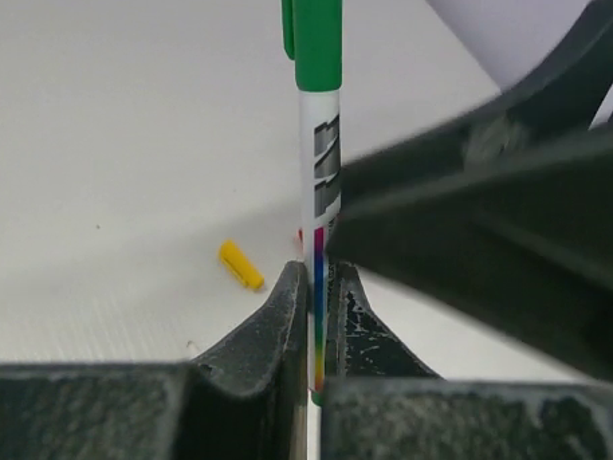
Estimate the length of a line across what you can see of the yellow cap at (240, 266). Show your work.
True span ≈ 4.4 cm
Opposite edges: (222, 244), (260, 290)
Span in the image = √((260 − 222)² + (290 − 244)²) = 60 px
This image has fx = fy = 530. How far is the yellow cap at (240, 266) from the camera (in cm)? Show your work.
Distance = focal length × true span ÷ span in the image = 530 × 4.4 ÷ 60 = 38.9 cm
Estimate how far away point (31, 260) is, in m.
0.323
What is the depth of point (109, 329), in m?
0.319
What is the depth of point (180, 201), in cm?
39.7
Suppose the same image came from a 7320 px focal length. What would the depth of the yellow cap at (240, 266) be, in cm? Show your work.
Distance = focal length × true span ÷ span in the image = 7320 × 4.4 ÷ 60 = 536.8 cm
